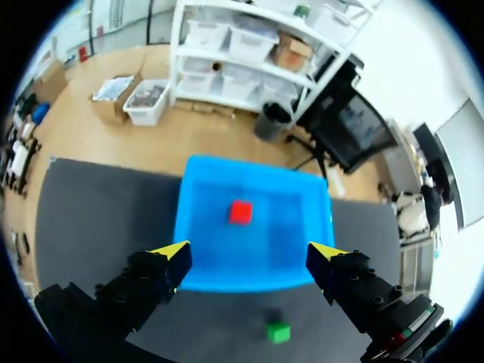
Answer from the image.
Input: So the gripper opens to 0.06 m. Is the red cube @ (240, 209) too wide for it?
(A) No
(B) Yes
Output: (A)
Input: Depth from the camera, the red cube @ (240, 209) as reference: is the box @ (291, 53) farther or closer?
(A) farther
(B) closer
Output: (A)
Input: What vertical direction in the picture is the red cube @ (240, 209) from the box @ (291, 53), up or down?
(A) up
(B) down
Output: (B)
